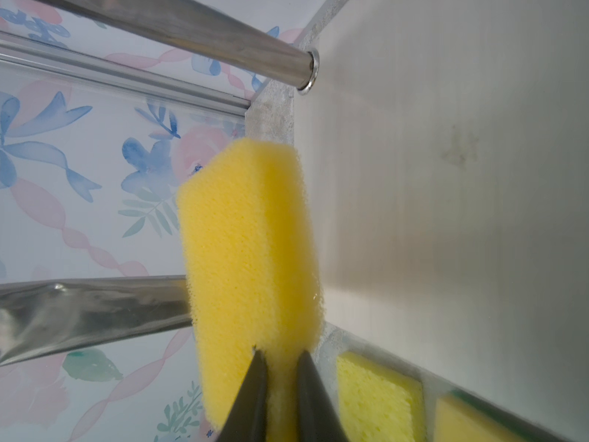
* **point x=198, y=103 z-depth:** 0.49 m
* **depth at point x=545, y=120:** 0.09 m
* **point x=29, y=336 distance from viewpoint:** 0.11 m
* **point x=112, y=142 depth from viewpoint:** 0.43 m
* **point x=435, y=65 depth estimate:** 0.12 m
